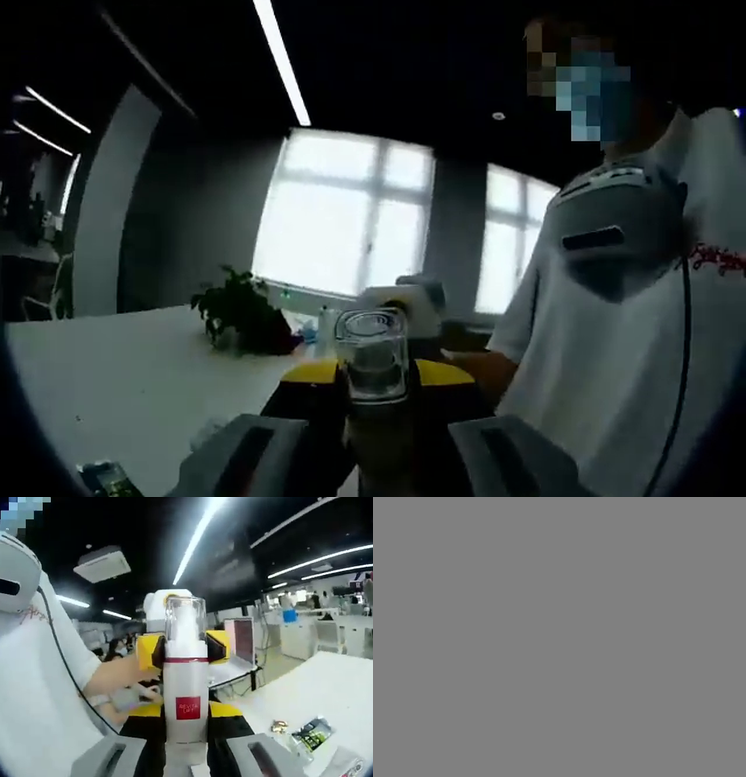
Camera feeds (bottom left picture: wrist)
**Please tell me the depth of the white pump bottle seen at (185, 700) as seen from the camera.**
around 0.083 meters

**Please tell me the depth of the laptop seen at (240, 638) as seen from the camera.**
around 0.730 meters

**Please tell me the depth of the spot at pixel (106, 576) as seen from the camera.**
around 2.563 meters

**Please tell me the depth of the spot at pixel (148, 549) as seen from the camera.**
around 2.224 meters

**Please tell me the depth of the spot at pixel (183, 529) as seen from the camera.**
around 1.870 meters

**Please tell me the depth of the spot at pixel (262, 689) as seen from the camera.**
around 0.643 meters

